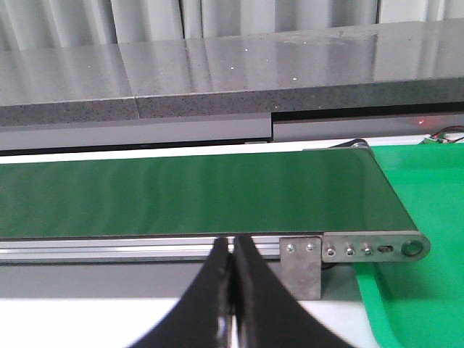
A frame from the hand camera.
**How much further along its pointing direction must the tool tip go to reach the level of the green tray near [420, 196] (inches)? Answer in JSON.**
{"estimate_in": 11.5}

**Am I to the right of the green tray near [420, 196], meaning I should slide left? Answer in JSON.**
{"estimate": false}

